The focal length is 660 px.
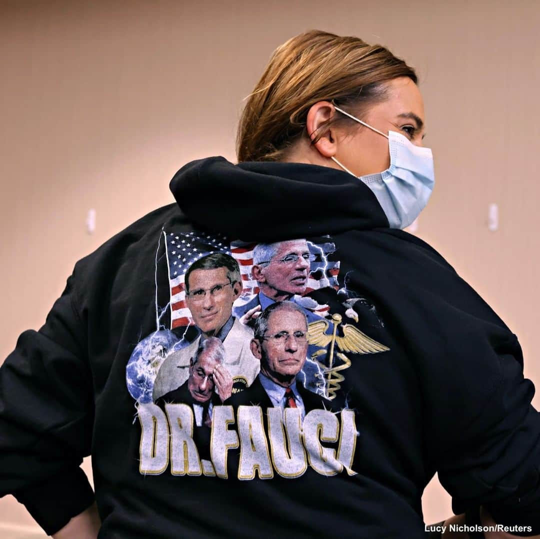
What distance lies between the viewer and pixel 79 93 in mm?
3566

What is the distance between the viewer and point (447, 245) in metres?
2.81

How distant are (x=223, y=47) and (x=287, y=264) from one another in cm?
269

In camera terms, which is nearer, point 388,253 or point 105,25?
point 388,253

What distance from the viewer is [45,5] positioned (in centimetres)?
369

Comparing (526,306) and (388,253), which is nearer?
(388,253)

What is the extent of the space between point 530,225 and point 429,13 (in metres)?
1.04

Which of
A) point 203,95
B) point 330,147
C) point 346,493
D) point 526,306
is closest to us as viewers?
point 346,493

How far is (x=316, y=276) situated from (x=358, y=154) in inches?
11.4

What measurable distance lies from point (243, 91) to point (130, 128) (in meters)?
0.63

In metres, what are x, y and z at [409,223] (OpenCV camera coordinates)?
(0.24, -0.08, 1.15)

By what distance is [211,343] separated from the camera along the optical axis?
88 centimetres

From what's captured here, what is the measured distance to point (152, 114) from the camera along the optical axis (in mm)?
3410

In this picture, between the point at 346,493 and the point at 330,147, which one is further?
the point at 330,147

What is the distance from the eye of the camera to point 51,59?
365 cm

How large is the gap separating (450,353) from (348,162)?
0.38m

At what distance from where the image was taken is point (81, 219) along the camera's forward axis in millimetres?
3449

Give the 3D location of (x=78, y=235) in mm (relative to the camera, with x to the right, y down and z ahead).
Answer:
(-991, -174, 3441)

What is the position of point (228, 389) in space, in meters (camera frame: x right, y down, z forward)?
(-0.05, 0.15, 0.85)

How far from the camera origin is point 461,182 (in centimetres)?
281

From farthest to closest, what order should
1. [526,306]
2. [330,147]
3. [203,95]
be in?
[203,95] > [526,306] > [330,147]

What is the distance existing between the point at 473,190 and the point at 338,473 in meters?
2.21

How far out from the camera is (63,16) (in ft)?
12.0
